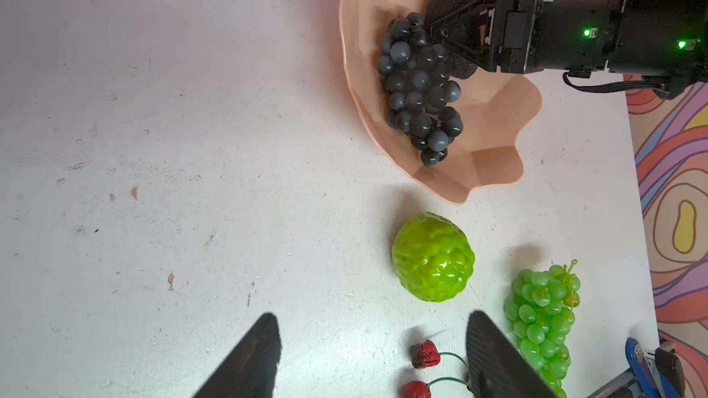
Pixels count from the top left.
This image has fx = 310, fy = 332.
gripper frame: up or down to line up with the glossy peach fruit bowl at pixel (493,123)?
Down.
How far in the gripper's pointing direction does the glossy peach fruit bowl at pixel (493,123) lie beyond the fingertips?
0.27 m.
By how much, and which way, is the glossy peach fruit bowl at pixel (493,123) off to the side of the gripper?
0.14 m to the right.
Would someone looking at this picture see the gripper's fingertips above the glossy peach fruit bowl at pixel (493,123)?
No.
